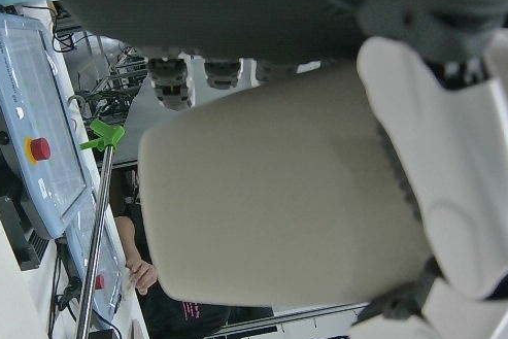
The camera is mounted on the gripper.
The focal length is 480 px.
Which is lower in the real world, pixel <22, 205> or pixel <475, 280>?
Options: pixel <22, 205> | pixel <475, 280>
pixel <22, 205>
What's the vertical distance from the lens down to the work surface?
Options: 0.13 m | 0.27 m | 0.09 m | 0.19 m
0.27 m
